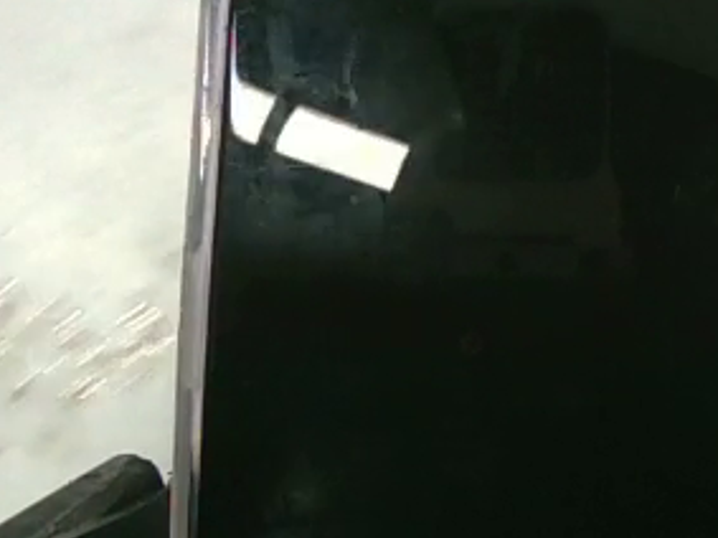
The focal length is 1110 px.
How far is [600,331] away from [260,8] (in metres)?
0.054

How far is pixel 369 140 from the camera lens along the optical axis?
0.129 meters

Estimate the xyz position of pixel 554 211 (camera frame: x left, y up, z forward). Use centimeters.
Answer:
(-2.3, 0.7, 12.7)

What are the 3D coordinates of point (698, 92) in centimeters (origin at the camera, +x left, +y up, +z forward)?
(-3.9, 2.0, 12.3)

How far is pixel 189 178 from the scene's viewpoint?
0.517 feet

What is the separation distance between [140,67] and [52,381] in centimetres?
5.0

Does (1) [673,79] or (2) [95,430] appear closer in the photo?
(1) [673,79]

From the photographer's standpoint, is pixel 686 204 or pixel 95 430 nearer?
pixel 686 204

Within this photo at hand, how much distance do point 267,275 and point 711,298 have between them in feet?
0.172

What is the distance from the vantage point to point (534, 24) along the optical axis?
124mm

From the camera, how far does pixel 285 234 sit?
132 millimetres

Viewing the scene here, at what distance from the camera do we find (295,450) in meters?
0.136

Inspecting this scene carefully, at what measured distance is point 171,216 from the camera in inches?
6.28

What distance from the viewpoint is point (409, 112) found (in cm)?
12.8

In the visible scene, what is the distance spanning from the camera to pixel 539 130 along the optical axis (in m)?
0.126

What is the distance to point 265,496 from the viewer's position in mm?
138

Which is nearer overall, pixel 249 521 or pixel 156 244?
pixel 249 521

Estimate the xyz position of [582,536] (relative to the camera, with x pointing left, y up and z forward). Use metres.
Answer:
(-0.028, -0.033, 0.133)

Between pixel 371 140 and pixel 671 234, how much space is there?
0.036m

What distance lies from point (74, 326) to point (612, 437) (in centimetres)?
8.1
